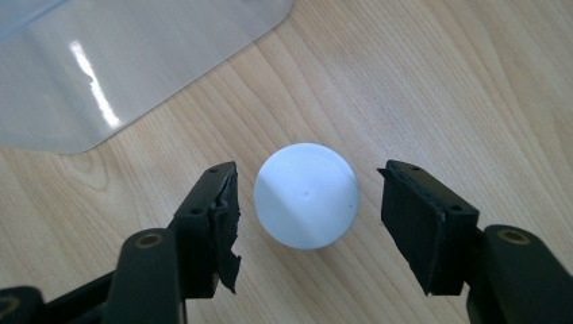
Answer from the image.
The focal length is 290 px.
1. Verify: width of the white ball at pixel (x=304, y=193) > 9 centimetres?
No
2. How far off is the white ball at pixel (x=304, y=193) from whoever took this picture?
10.8 centimetres
